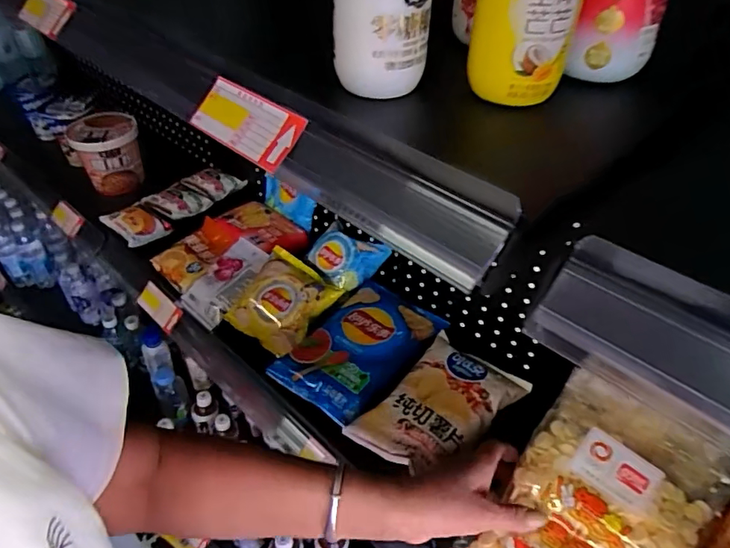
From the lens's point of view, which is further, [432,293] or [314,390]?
[432,293]

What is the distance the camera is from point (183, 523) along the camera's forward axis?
41.6 cm

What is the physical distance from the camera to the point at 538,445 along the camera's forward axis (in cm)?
50.3

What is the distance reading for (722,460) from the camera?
47.0cm

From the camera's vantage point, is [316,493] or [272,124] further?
[316,493]

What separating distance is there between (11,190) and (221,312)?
1200mm

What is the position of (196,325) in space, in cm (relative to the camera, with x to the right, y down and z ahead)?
(-23.3, 7.1, 72.0)

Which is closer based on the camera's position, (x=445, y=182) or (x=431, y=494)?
(x=445, y=182)

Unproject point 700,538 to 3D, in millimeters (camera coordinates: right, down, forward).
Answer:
(281, 222, 436)

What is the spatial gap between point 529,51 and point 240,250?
55.0 cm

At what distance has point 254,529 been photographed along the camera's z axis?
432 millimetres

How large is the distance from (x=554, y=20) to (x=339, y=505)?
373 mm

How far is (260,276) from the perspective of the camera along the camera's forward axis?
2.331ft

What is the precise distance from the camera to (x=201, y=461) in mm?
429

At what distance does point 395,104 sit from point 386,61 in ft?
0.109

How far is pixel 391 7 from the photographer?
291 mm

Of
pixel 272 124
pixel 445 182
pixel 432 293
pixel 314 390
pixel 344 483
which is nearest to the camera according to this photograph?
pixel 445 182

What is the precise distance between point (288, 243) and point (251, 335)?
157mm

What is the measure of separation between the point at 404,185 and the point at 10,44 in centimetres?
138.8

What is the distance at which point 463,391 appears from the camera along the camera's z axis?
570 mm

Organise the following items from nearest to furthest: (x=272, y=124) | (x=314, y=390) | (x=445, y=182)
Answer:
(x=445, y=182) < (x=272, y=124) < (x=314, y=390)

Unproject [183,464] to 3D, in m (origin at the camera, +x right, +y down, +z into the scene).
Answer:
(-0.147, 0.154, 0.423)

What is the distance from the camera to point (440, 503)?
420 mm
